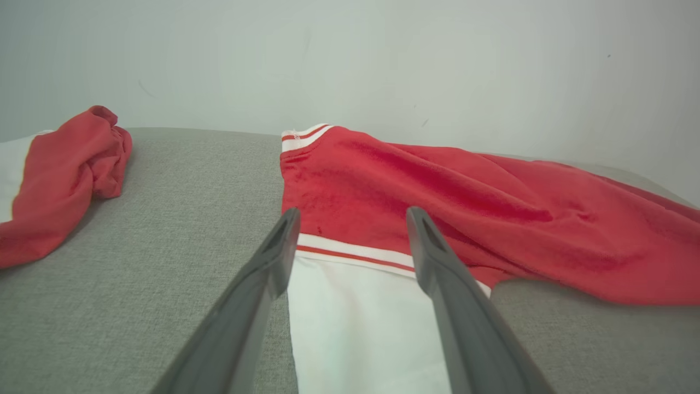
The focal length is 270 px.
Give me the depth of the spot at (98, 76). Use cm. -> 48.8 centimetres.
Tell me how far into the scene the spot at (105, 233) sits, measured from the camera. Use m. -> 0.211 metres.
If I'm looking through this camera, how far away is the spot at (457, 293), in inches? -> 2.8 inches.
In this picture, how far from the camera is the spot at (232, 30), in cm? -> 47.4 centimetres.
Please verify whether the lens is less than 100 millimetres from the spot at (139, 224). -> Nope.
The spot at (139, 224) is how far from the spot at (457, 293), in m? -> 0.260 metres.
